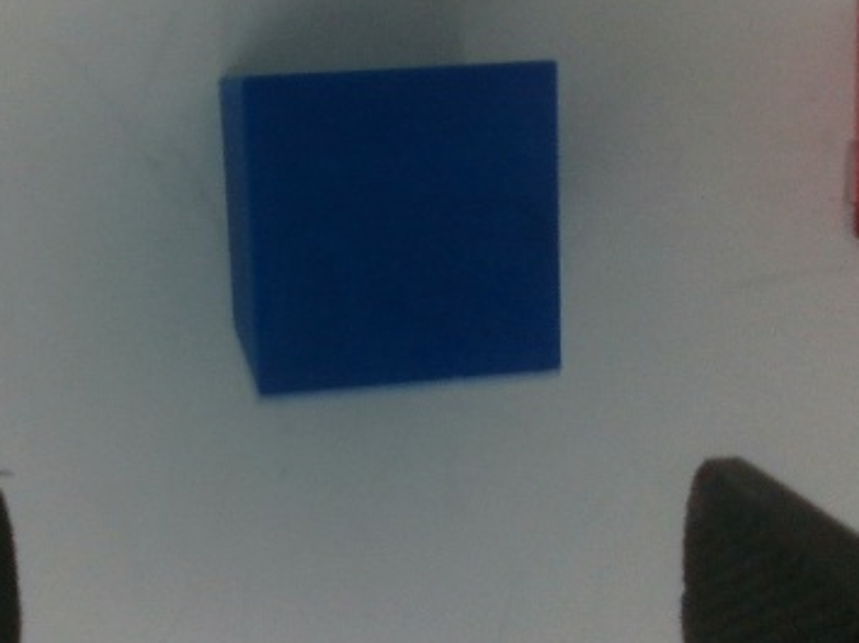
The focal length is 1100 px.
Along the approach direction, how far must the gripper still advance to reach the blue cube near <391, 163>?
Around 2.6 inches forward.
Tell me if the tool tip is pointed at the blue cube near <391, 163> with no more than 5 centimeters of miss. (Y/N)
Y.
